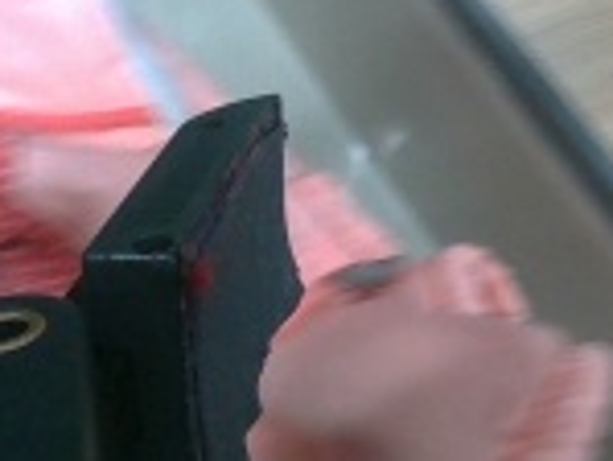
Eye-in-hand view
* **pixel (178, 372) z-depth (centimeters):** 8
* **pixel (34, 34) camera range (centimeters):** 16
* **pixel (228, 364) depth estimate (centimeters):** 9
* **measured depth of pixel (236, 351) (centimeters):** 9
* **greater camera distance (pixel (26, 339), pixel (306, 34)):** pixel (306, 34)
